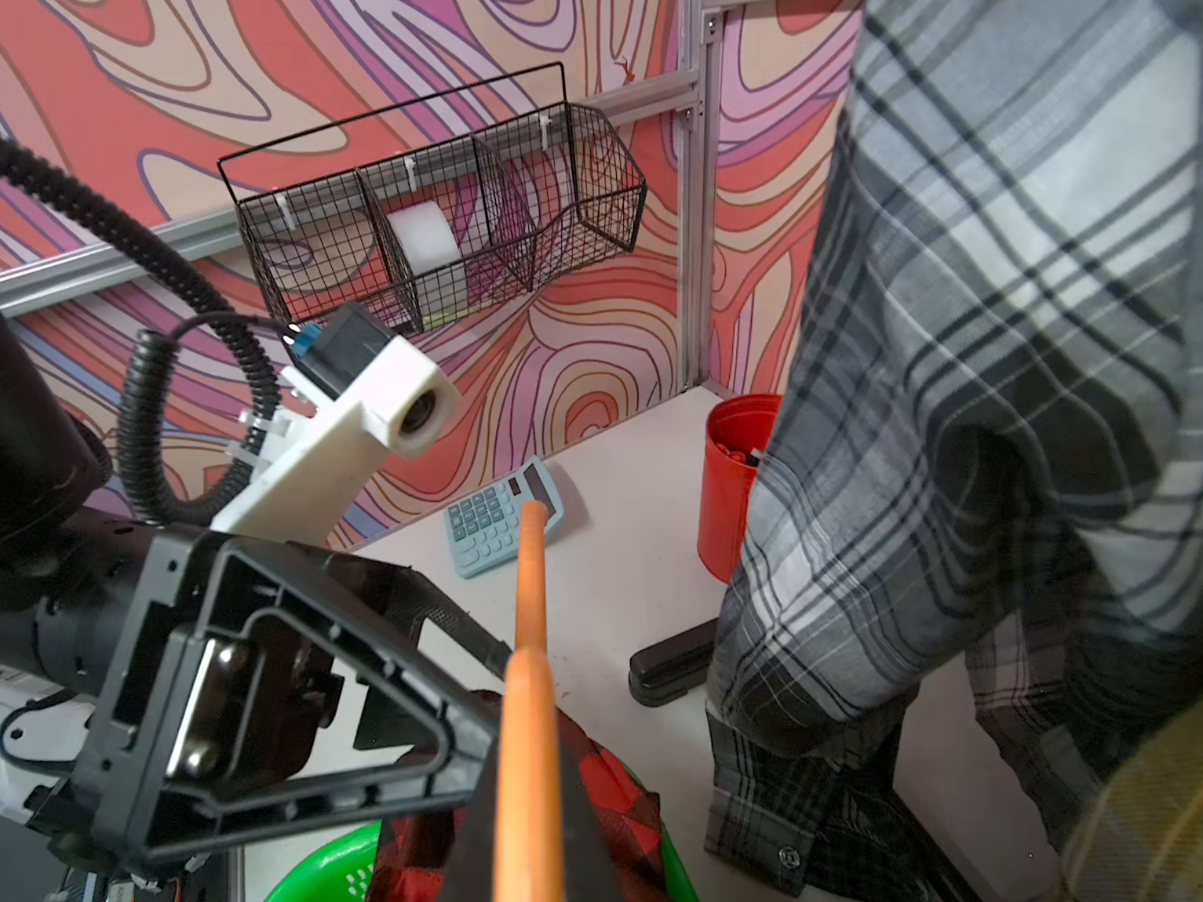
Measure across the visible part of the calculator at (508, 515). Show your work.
True size ≈ 14.5 cm
Edge pixels: (451, 549), (555, 488)
Size in the image = √((555 − 451)² + (549 − 488)²) = 121 px
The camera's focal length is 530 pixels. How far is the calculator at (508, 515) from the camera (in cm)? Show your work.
Distance from the camera = focal length × true size ÷ size in the image = 530 × 14.5 ÷ 121 = 63.5 cm
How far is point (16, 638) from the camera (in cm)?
17.5
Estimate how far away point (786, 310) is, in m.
0.684
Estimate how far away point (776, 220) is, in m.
0.647
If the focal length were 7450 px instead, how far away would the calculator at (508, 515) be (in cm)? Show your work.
Distance from the camera = focal length × true size ÷ size in the image = 7450 × 14.5 ÷ 121 = 892.8 cm
